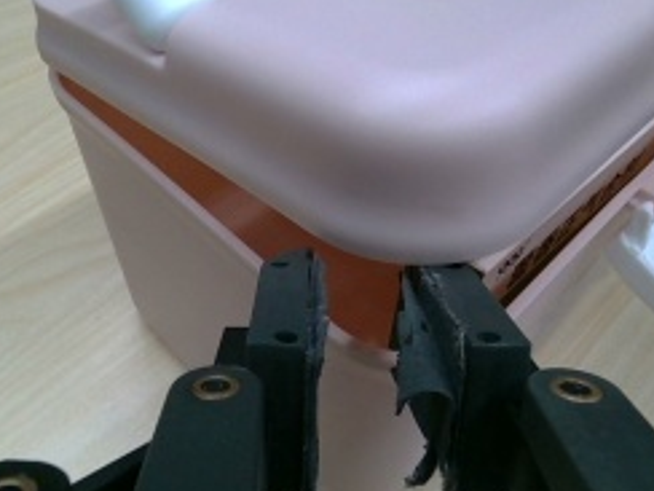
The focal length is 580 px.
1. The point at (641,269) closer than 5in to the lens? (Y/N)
N
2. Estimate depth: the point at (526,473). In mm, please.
approximately 73mm
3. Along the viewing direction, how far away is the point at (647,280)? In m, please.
approximately 0.162m
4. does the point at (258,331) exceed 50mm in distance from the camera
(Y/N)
Y
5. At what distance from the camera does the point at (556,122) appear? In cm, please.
approximately 9.4cm
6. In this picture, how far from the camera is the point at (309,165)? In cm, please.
approximately 9.5cm
